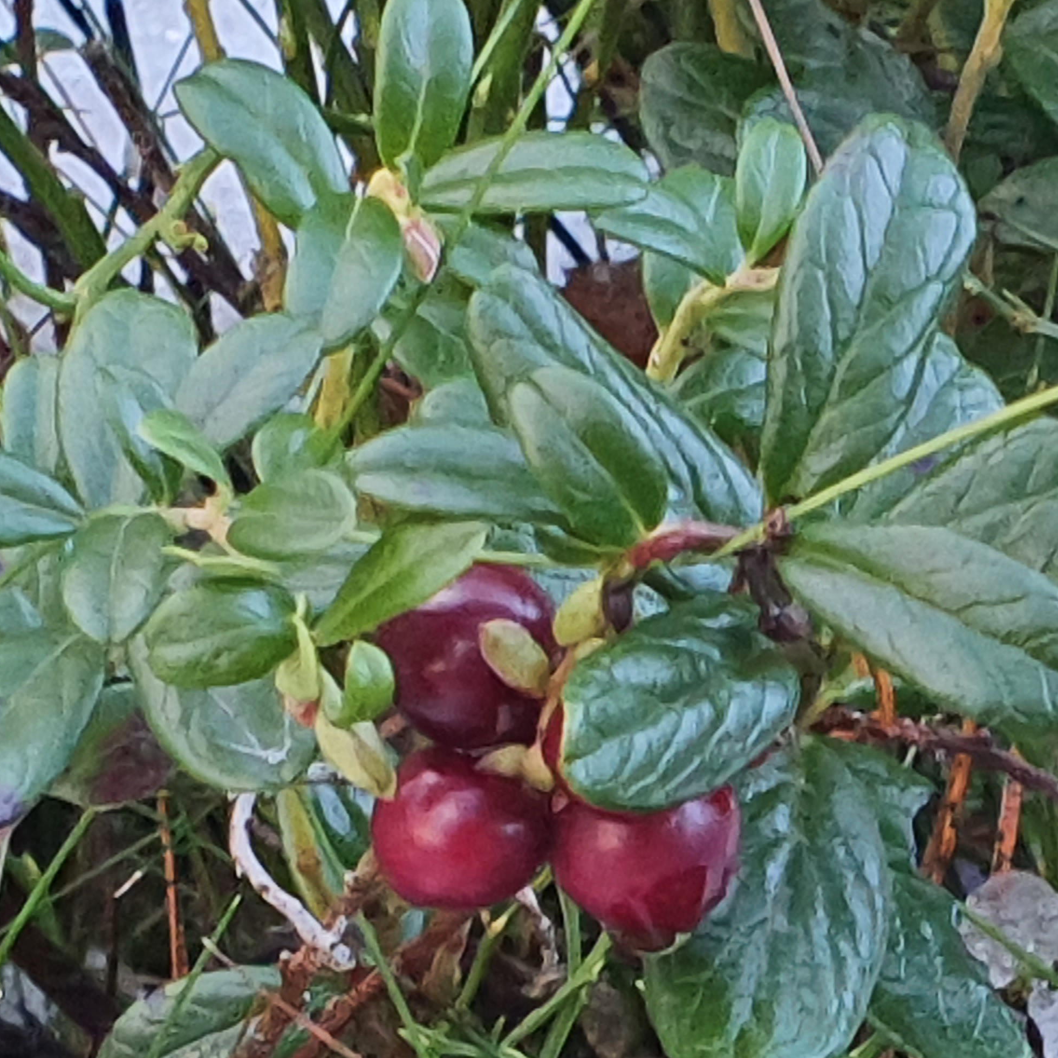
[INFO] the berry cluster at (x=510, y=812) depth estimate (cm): 12.8
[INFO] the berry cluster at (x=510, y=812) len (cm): 1.8
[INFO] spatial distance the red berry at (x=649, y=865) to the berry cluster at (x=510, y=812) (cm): 0.7
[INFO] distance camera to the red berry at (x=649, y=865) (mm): 126
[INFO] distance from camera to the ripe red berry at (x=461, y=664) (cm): 12.6
